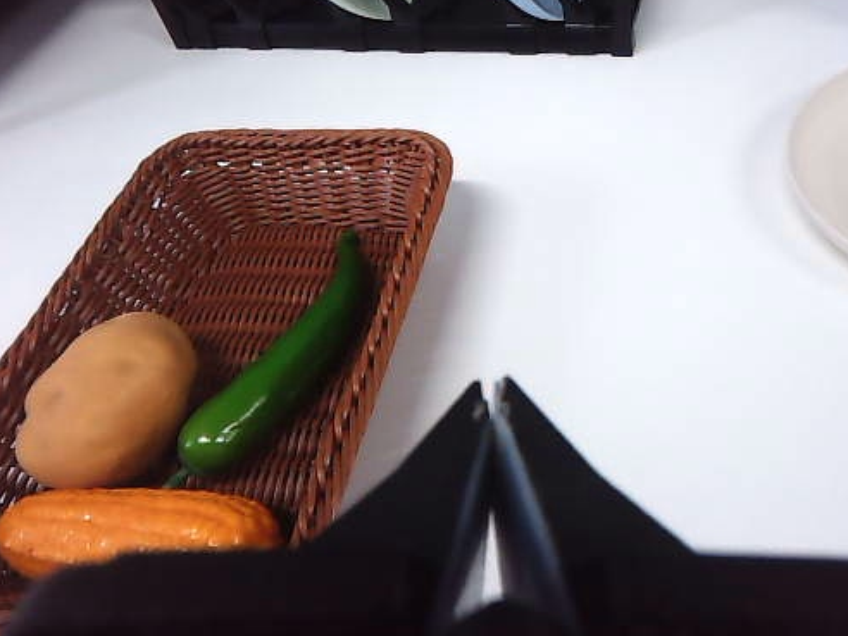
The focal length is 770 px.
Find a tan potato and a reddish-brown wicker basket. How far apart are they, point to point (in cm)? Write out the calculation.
Tan potato: pixel (106, 407), depth ≈ 34.4 cm
Reddish-brown wicker basket: pixel (216, 236), depth ≈ 48.9 cm
Gap in the image plane ≈ 7.8 cm
Depth gap = 48.9 − 34.4 = 14.5 cm
Total distance = √(gap in the image plane² + depth gap²) = √(7.8² + 14.5²) = 16.5 cm
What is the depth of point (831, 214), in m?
0.426
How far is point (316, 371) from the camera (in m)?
0.385
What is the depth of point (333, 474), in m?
0.308
